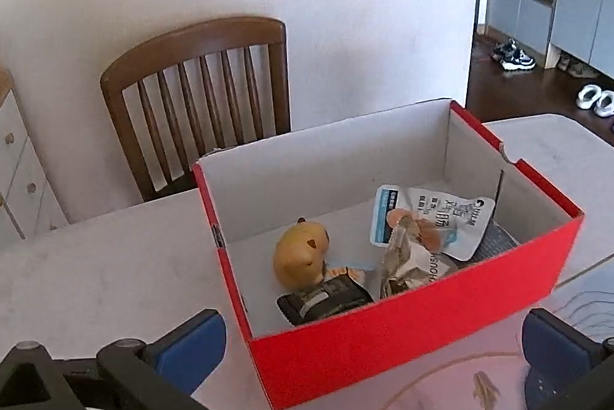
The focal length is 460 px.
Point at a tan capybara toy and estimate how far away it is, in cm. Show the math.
Location: (300, 255)
Endpoints: (274, 251), (323, 259)
Apparent size = √((323 − 274)² + (259 − 251)²) = 50 px
Actual size ≈ 4.4 cm
Depth = focal length × actual size / apparent size = 460 × 4.4 / 50 = 40.5 cm
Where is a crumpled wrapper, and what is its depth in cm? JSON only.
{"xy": [403, 267], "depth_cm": 37.3}
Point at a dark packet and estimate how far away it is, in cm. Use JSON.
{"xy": [321, 301], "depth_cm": 35.4}
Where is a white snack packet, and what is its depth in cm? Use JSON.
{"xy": [434, 218], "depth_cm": 42.1}
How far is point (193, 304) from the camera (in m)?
0.407
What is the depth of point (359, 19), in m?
1.160
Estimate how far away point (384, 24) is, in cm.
119.9
